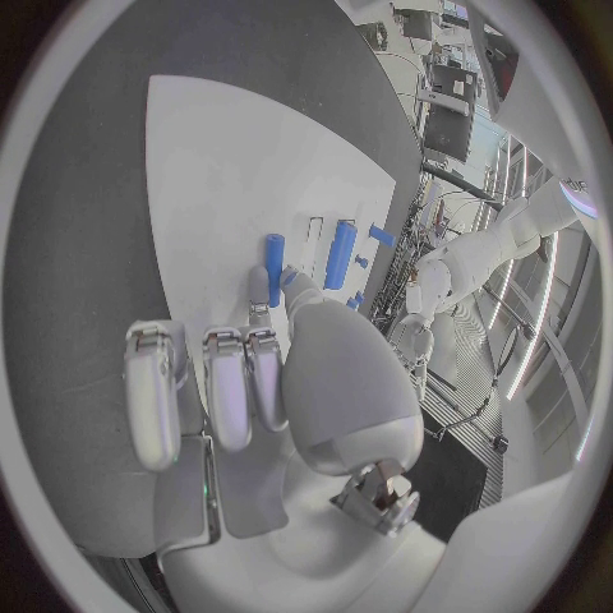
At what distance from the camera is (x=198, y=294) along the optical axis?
4.16 inches

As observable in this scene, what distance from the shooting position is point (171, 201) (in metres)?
0.070

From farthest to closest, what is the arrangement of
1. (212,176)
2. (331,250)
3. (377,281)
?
(377,281) → (331,250) → (212,176)

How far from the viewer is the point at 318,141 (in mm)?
124

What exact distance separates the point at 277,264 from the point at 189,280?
6.5 cm

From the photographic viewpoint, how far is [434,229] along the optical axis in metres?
0.800

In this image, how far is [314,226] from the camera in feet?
0.535

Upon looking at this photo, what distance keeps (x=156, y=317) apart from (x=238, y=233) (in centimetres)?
7.2

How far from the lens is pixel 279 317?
18.2 centimetres

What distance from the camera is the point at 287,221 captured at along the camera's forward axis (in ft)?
0.452

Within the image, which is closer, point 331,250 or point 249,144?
point 249,144

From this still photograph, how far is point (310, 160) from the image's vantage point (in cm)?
12.7

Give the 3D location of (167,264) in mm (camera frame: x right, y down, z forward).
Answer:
(-78, -19, 82)

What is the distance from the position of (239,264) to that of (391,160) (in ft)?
1.026

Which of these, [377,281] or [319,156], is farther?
[377,281]

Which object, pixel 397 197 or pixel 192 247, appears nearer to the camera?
pixel 192 247

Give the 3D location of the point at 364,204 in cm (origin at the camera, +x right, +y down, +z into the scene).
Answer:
(9.2, -11.8, 22.5)

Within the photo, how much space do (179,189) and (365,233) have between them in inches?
10.35

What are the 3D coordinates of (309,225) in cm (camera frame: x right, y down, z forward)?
(0.8, -5.6, 14.5)

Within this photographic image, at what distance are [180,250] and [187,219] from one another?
1.6 cm

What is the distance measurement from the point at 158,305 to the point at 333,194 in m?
0.176

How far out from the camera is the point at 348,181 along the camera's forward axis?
0.575 feet

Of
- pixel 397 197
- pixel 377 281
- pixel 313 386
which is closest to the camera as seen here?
pixel 313 386
